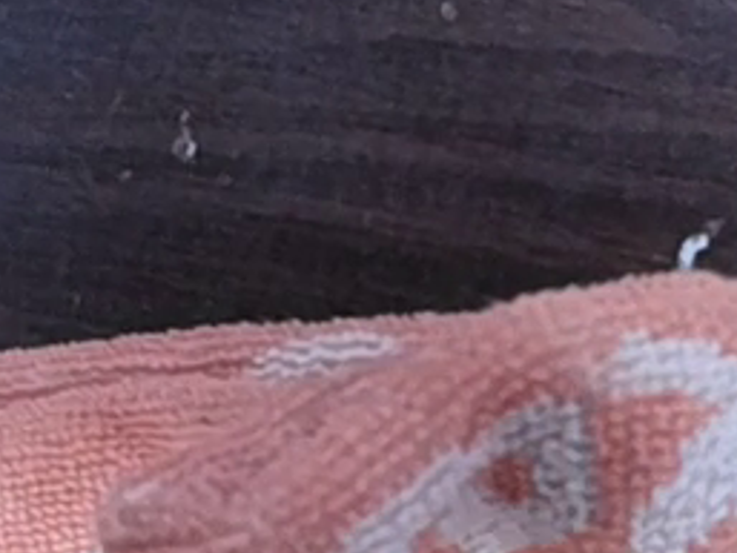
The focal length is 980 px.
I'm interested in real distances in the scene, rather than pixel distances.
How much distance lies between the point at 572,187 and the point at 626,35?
0.77 inches

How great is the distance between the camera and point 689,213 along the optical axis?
0.102m

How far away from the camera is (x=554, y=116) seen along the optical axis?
10.8cm

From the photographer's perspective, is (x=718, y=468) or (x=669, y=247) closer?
(x=718, y=468)

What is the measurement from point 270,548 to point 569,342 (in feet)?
0.083

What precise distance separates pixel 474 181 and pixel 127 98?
47 mm

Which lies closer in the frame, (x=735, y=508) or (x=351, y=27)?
(x=735, y=508)

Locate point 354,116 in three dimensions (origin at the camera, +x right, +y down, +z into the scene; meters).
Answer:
(-0.002, -0.019, 0.114)

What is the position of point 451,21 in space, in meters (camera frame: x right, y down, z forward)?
(0.009, -0.030, 0.113)

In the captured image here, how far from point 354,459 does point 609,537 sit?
0.019 metres

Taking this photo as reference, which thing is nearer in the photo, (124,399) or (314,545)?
(314,545)

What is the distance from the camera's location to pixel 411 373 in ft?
0.230

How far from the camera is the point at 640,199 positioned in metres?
0.104

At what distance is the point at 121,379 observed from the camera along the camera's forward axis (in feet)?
0.341

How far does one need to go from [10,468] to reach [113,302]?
0.025 meters

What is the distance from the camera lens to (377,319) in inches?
4.00

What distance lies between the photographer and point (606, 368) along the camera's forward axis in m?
0.066

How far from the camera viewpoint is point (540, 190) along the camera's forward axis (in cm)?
10.7

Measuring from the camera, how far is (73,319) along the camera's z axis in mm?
118

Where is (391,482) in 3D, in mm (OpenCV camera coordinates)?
(1, 14, 66)

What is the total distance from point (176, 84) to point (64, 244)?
2.4 centimetres
